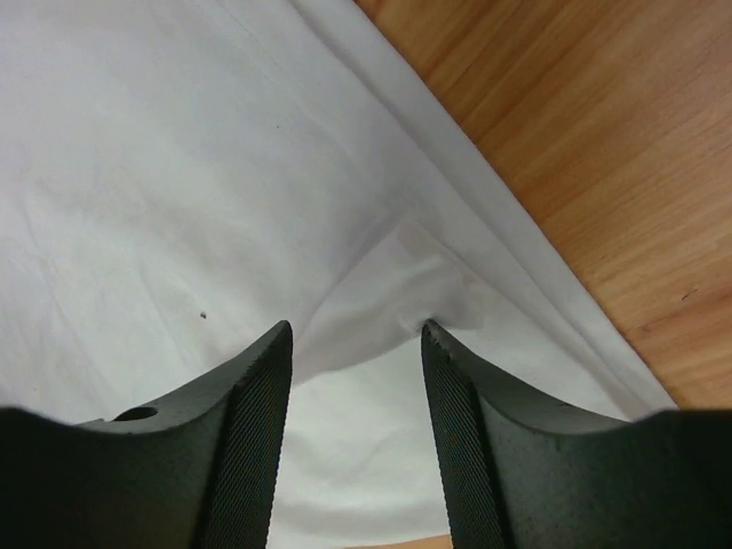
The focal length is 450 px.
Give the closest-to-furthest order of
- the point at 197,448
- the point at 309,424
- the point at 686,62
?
the point at 197,448
the point at 686,62
the point at 309,424

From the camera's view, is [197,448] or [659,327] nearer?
[197,448]

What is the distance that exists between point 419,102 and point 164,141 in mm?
102

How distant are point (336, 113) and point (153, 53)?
7.1cm

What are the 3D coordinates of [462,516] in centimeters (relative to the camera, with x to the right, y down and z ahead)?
(2.1, 5.1, 9.2)

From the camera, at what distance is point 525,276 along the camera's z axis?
0.14m

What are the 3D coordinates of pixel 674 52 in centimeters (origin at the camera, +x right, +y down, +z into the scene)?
(7.0, -4.9, 9.8)

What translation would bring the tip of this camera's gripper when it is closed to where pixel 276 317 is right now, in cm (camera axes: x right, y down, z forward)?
(-3.6, -0.1, 4.6)

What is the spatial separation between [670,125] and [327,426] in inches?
7.26

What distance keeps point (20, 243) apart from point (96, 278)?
0.06 metres

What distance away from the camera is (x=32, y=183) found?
0.708ft

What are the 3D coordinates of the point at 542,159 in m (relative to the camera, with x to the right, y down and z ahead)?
(0.049, -0.031, 0.120)

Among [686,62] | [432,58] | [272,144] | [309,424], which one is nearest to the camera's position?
[686,62]

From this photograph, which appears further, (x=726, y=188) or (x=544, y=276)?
(x=544, y=276)

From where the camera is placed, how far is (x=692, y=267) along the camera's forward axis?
118 millimetres

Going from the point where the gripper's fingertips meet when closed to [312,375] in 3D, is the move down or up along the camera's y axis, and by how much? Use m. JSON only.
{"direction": "down", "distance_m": 0.027}

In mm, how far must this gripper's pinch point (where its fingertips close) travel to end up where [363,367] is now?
43

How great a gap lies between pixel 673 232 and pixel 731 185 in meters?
0.02

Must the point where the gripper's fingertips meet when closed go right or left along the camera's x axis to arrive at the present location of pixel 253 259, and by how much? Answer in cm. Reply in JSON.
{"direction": "left", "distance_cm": 4.3}

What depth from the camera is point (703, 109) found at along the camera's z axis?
3.97 inches

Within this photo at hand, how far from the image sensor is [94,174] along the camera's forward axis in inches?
7.67

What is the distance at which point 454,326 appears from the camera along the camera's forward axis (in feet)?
0.52

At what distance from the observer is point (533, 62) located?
10.9 centimetres

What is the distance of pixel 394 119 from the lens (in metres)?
0.13

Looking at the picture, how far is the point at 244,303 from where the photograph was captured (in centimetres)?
19.8

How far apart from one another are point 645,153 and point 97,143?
19.8 cm

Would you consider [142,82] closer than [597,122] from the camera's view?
No
